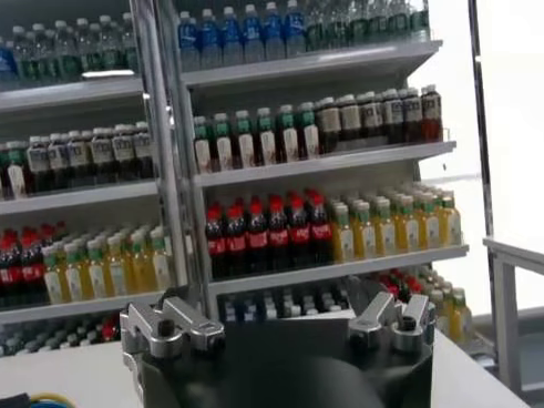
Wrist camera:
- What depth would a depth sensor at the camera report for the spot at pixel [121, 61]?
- 1.23 m
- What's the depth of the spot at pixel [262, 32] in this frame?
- 1.25 m
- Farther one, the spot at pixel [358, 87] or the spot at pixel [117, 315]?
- The spot at pixel [358, 87]
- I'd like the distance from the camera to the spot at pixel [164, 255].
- 1.20 m
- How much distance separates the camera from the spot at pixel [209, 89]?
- 1.30 m
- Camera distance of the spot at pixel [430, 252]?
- 1.22 m
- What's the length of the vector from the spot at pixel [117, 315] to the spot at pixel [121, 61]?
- 0.89 m
